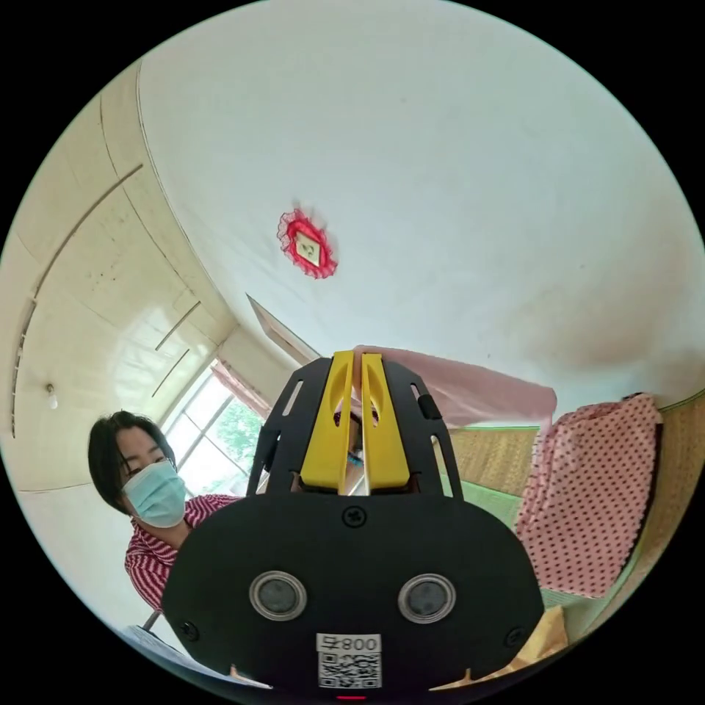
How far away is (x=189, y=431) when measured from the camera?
307.8 cm

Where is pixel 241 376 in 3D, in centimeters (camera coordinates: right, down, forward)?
(-198.5, 31.6, 328.3)

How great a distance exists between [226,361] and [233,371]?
242 mm

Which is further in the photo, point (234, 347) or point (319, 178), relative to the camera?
point (234, 347)

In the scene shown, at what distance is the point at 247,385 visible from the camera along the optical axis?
10.641 feet

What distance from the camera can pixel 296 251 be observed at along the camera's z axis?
72.0 cm

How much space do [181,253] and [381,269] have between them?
226.7cm

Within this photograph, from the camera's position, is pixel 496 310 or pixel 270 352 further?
pixel 270 352

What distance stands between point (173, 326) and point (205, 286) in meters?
0.664

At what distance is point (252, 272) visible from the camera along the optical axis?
1.148 metres

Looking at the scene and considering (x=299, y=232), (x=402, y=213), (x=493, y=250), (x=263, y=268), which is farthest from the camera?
(x=263, y=268)

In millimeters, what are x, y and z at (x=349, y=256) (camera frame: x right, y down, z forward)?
(-16, -311, 587)

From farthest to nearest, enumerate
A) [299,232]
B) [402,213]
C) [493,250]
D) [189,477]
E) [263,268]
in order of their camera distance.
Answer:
[189,477], [263,268], [299,232], [402,213], [493,250]

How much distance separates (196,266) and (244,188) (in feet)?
6.257

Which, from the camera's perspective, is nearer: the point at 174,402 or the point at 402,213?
the point at 402,213

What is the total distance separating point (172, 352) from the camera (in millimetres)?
2277

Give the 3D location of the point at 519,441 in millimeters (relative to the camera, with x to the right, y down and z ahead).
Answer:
(680, 345, 645)

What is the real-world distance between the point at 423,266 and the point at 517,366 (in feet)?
1.287

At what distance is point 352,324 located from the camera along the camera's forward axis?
93.1cm

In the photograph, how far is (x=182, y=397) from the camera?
9.754ft

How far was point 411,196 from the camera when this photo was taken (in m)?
0.331

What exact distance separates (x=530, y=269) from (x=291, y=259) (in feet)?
2.701

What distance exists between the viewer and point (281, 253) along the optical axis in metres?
0.796
